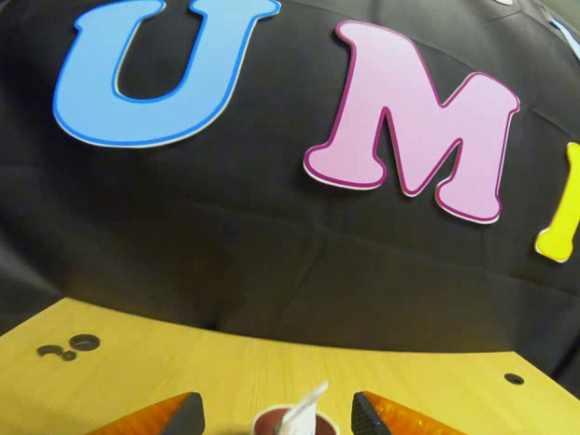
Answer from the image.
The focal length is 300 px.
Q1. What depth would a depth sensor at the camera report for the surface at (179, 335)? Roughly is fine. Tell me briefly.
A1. Estimated at 44 cm.

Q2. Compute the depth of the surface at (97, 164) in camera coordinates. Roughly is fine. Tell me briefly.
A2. 37 cm, roughly.

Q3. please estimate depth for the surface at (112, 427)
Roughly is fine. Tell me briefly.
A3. Depth: 7 cm.

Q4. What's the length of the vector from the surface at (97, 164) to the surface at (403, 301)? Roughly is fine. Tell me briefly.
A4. It's about 54 cm.

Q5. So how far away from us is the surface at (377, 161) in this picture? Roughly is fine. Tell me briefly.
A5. Approximately 40 cm.

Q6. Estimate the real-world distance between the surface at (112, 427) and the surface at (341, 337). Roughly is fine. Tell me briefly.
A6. About 47 cm, straight-line.

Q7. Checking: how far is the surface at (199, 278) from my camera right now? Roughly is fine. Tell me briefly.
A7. Approximately 44 cm.

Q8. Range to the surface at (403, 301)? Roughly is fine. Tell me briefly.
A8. 46 cm.

